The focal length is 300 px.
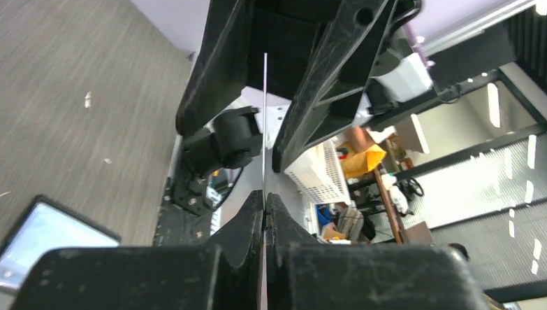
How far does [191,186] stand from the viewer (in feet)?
1.670

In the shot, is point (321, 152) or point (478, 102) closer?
point (321, 152)

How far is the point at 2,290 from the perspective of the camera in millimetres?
250

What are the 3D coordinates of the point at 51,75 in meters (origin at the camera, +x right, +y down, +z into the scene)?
(-0.284, -0.101, 0.377)

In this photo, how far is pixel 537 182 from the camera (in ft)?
11.915

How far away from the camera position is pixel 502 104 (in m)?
4.352

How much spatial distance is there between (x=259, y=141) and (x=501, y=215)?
4.232m

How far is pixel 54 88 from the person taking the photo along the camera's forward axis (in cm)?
37.4

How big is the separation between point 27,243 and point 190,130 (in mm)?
253

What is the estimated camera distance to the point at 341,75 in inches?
6.86

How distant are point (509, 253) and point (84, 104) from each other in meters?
4.328

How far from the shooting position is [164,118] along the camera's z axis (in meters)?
0.538

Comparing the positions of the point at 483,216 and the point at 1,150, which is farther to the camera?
the point at 483,216

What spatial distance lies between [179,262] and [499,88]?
5694 millimetres

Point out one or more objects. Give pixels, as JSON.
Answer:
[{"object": "credit card", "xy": [264, 123]}]

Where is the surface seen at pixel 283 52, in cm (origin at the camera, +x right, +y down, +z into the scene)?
(0.6, -6.3, 18.6)

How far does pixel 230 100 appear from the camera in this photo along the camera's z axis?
0.181 meters

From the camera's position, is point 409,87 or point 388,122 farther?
point 388,122
